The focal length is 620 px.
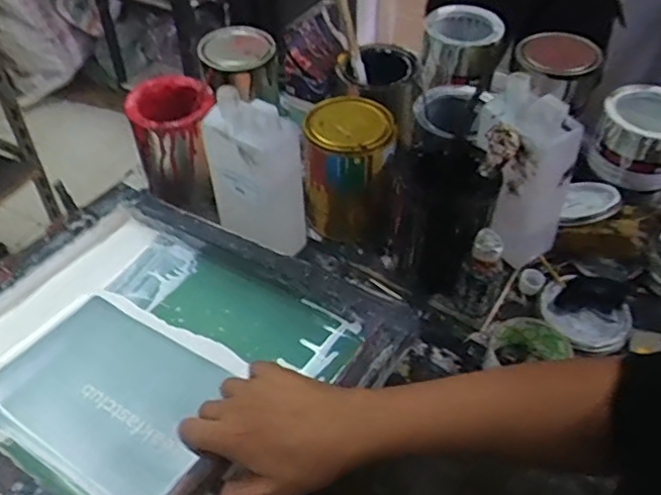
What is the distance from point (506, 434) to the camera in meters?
0.478

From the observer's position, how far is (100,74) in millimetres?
2436

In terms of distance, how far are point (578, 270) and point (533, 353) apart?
0.136m

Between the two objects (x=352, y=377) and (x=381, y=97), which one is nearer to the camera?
(x=352, y=377)

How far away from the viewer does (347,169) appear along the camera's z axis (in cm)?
70.3

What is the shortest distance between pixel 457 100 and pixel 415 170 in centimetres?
18.5

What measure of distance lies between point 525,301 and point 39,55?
7.314 ft

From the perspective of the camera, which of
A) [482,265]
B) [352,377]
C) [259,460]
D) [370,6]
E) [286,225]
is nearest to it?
[259,460]

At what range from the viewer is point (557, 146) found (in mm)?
645

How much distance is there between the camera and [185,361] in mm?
653

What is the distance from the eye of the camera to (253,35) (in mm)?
865

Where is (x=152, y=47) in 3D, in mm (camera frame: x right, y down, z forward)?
(-620, -694, 2159)

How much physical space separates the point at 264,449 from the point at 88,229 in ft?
1.482

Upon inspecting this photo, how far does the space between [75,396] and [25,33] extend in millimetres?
2101

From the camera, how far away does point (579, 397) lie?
47.1 cm

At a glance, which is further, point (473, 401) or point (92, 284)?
point (92, 284)

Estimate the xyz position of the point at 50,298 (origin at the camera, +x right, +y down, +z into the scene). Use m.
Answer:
(-0.326, 0.059, 0.723)

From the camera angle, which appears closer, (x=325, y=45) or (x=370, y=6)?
(x=325, y=45)

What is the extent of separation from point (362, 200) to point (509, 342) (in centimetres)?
23.8

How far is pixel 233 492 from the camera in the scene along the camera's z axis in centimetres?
46.6

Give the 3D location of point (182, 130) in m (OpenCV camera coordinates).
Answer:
(-0.183, -0.144, 0.769)

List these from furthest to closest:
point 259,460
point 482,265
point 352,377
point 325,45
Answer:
point 325,45 > point 482,265 > point 352,377 > point 259,460

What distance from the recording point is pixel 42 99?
244.6 centimetres
